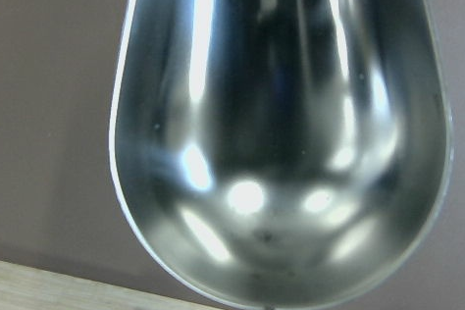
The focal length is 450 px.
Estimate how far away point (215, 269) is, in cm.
12.1
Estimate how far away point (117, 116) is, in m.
0.122
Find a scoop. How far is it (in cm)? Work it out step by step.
Pixel: (281, 150)
Edges: (112, 105), (446, 105)
Size in pixels = 446 − 112 = 334 px
True size ≈ 9.9 cm
Distance = focal length × true size ÷ size in pixels = 450 × 9.9 ÷ 334 = 13.3 cm
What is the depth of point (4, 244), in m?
0.300
